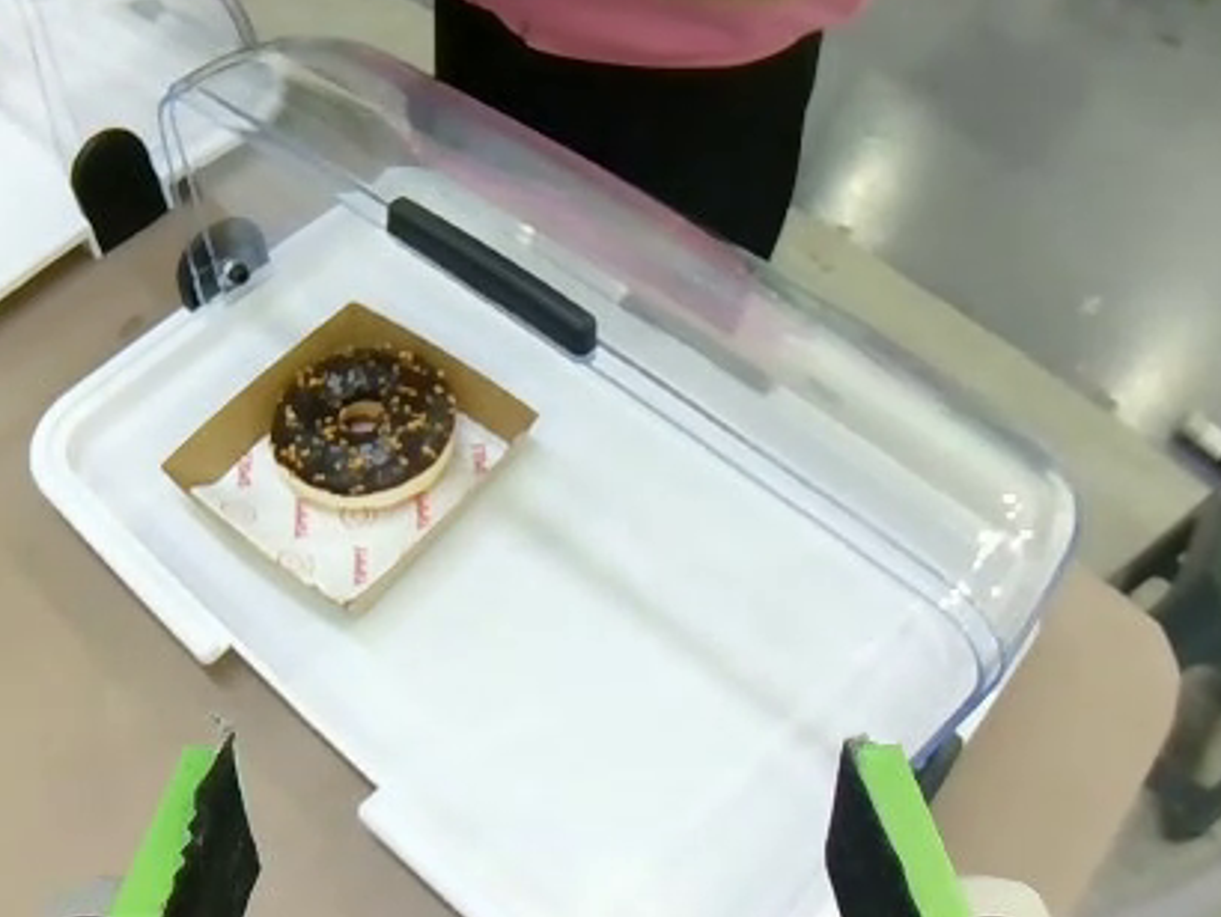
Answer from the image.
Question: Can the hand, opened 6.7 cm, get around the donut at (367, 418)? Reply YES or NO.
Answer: NO

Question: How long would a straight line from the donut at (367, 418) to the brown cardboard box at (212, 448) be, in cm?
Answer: 8.1 cm

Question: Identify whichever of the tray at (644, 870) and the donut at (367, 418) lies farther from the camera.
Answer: the donut

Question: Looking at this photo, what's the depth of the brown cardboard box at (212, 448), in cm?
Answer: 53.2 cm

